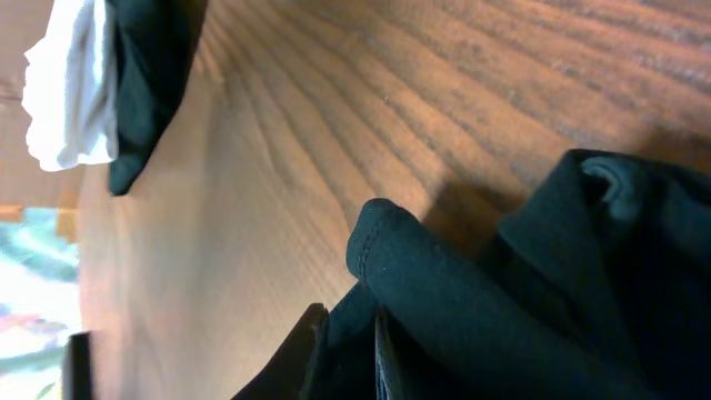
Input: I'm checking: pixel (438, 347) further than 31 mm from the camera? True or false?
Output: True.
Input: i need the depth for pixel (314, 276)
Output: Pixel (314, 276) sits 13.9 cm from the camera.
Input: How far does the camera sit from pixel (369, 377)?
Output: Seen from the camera, pixel (369, 377) lies at a depth of 8.7 cm.
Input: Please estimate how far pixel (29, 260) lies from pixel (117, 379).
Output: The distance of pixel (29, 260) from pixel (117, 379) is about 60.0 cm.
